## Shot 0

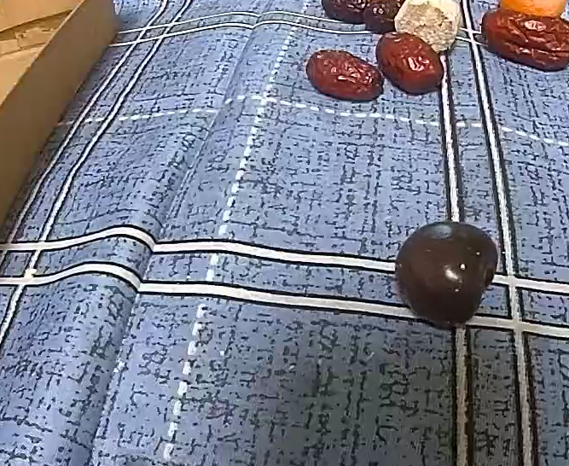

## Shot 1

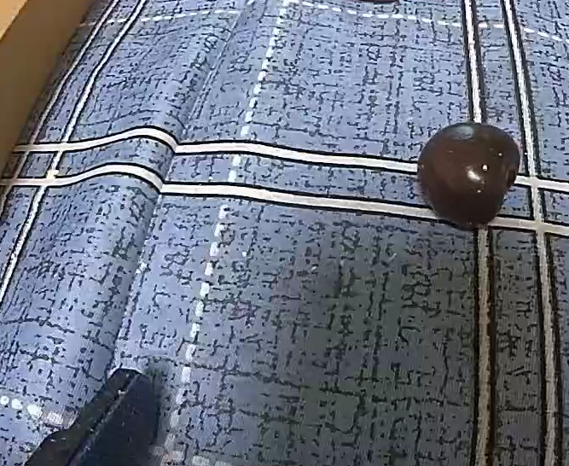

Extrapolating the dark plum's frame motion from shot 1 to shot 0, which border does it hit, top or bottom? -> bottom
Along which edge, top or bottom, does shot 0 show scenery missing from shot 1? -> top
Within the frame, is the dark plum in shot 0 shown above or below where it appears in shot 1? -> below
